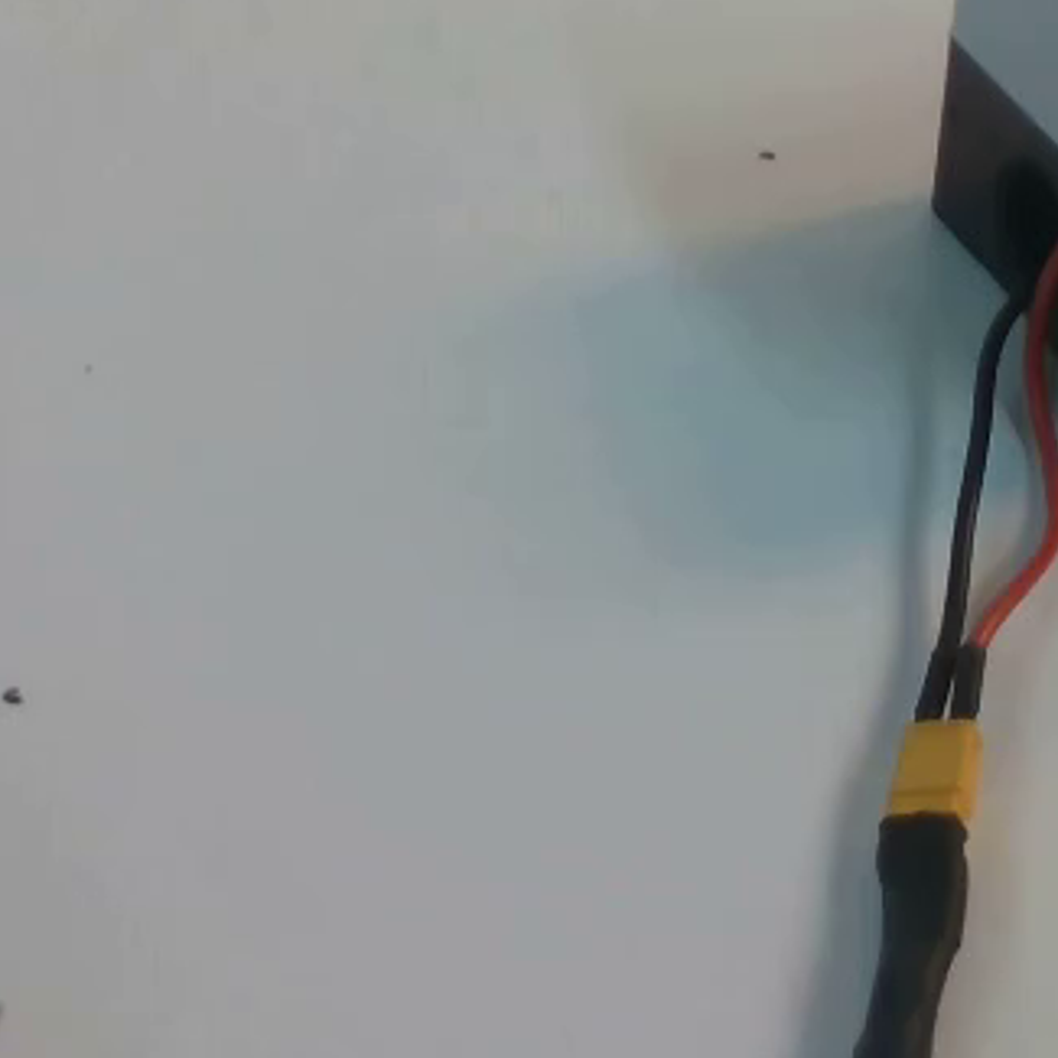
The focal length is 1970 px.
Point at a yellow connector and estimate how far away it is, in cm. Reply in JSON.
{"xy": [932, 766], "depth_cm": 25.6}
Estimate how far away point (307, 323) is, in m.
0.341
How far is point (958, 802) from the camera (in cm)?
25.1
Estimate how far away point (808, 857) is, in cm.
25.5
